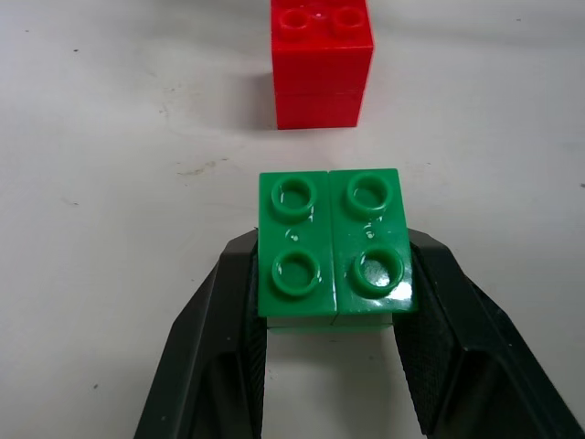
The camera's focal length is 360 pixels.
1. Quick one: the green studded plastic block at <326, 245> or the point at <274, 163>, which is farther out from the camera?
the point at <274, 163>
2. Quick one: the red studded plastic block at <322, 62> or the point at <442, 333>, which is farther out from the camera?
the red studded plastic block at <322, 62>
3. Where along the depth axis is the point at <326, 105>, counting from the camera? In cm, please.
around 12 centimeters
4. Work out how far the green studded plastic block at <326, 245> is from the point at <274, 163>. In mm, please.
around 57 millimeters
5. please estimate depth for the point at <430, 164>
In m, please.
around 0.13 meters
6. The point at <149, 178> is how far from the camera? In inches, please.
around 5 inches
